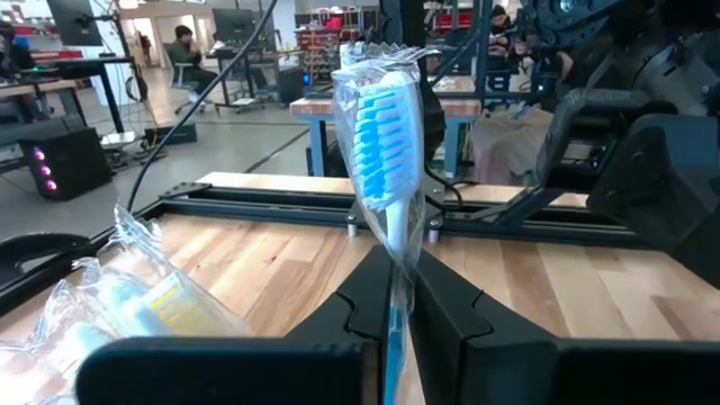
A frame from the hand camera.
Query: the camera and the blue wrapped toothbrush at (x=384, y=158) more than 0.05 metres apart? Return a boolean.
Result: True
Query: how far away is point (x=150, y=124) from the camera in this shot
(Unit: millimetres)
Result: 3963
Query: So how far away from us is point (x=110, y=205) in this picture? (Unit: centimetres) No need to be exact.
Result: 268
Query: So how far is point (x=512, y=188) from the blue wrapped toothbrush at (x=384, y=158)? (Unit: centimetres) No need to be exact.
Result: 56
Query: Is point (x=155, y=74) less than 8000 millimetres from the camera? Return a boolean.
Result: True
